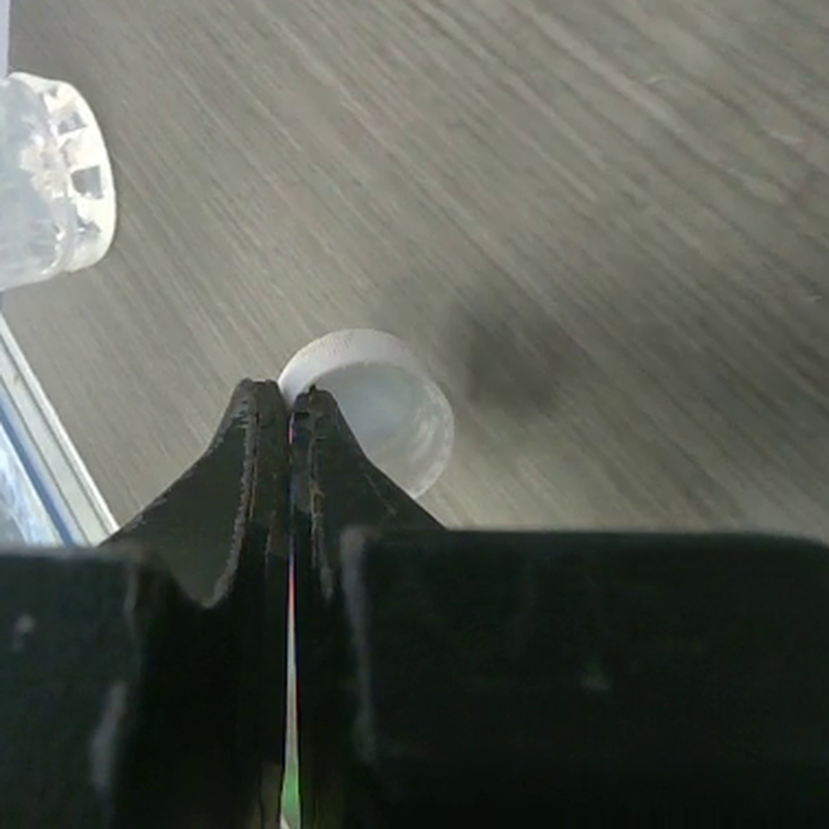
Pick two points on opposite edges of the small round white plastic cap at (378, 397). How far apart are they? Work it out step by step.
Physical size ≈ 3.1 cm
Edges: (307, 345), (450, 450)
Size in pixels = √((450 − 307)² + (450 − 345)²) = 177 px
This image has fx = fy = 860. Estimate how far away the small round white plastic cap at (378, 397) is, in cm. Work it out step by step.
Distance from the camera = focal length × physical size / size in pixels = 860 × 3.1 / 177 = 15.1 cm
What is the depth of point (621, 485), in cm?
13.6
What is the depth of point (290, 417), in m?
0.128
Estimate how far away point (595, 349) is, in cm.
13.3
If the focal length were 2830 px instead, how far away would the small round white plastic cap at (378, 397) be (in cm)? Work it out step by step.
Distance from the camera = focal length × physical size / size in pixels = 2830 × 3.1 / 177 = 49.6 cm
